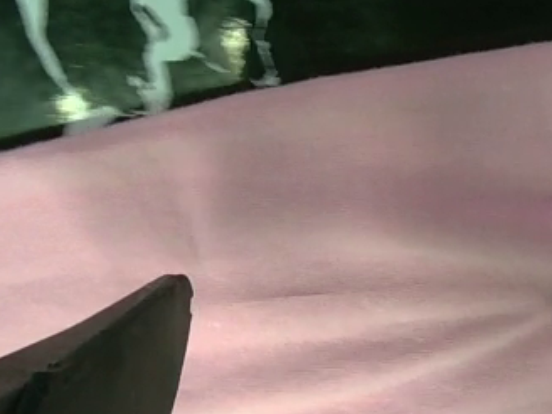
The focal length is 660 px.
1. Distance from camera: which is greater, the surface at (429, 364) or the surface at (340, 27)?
the surface at (429, 364)
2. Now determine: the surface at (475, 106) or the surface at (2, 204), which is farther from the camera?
the surface at (2, 204)
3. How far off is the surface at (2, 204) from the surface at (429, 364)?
11.1 centimeters
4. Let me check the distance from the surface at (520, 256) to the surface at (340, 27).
6.4 centimeters
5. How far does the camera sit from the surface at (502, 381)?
15.9 centimeters
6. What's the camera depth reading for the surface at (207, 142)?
14.6 centimeters
